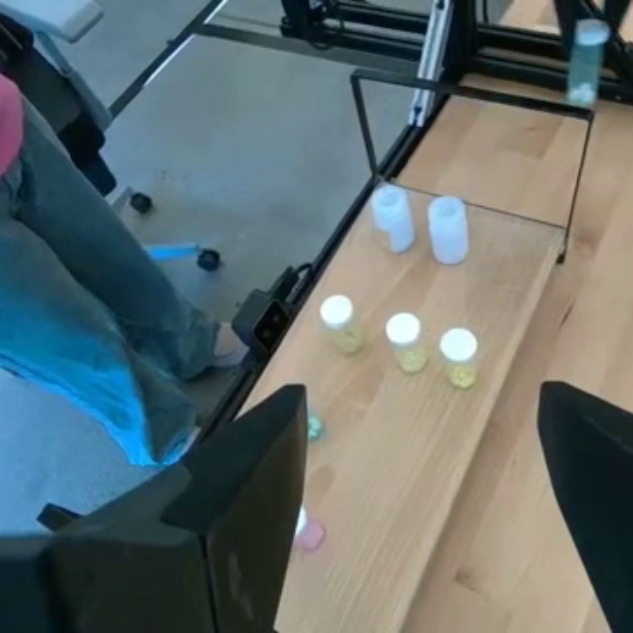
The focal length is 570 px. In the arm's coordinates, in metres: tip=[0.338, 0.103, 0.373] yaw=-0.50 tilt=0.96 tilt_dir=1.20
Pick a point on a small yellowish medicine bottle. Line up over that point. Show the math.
Small yellowish medicine bottle: at (347, 334)
Going straight down, the gripper lands at: (482, 615)
Gap right in the picture ≈ -0.090 m
Gap up in the picture ≈ 0.204 m
Picture right, in the arm's axes = (cos(yaw), sin(yaw)) = (cos(-0.50), sin(-0.50)) = (0.878, -0.479)
Picture up, in the arm's axes = (-sin(yaw), cos(yaw)) = (0.479, 0.878)
Move = gap right * picture right + gap up * picture up = -0.090 * (0.878, -0.479) + 0.204 * (0.479, 0.878) = (0.019, 0.222) m
Target = tip + move = (0.338, 0.103) + (0.019, 0.222) = (0.357, 0.325) m
Distance to move = sqrt(0.019^2 + 0.222^2) = 0.223 m
Lined up to begin with (within 0.02 m)? 0.223 >= 0.02, so no
